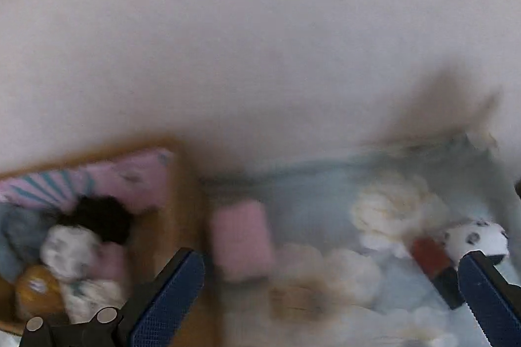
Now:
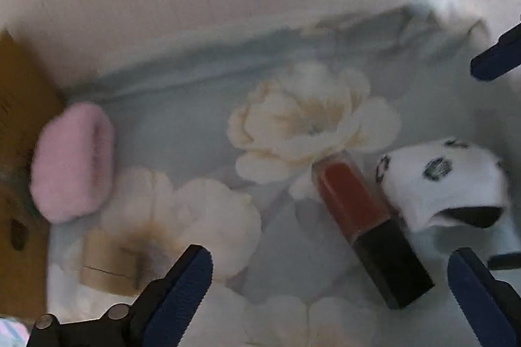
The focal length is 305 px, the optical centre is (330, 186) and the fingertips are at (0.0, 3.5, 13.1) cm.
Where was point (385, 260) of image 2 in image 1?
[452, 285]
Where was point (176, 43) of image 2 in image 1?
[302, 159]
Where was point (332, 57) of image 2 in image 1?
[405, 168]
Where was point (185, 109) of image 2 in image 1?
[316, 204]
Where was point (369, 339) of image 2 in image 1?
[443, 326]
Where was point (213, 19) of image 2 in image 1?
[332, 144]
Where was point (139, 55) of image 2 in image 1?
[273, 165]
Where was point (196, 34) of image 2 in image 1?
[319, 153]
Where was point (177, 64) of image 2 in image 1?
[303, 172]
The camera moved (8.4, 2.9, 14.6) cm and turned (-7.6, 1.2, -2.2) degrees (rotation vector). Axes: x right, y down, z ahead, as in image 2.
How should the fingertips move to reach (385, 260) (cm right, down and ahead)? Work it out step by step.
Match in image 1: (452, 285)
Lens distortion: too large to triangulate
Depth ≈ 14.4 cm
Right of the camera = (x − centre x) × depth ÷ focal length = (385 − 330) × 14.4 ÷ 305 = 2.6 cm
Down from the camera = (y − centre y) × depth ÷ focal length = (260 − 186) × 14.4 ÷ 305 = 3.5 cm
From the fingertips = (right, down, depth) − fingertips = (2.6, 3.5, 14.4) − (0.0, 3.5, 13.1) = (2.6, 0.0, 1.3) cm
Between the fingers? maybe
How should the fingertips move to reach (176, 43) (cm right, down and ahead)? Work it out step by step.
Match in image 1: (302, 159)
Lens distortion: too large to triangulate
Depth ≈ 18.9 cm
Right of the camera ≈ -11.6 cm
Down from the camera ≈ -10.8 cm
From the fingertips = (right, down, depth) − fingertips = (-11.6, -10.8, 18.9) − (0.0, 3.5, 13.1) = (-11.6, -14.3, 5.8) cm
Between the fingers? no
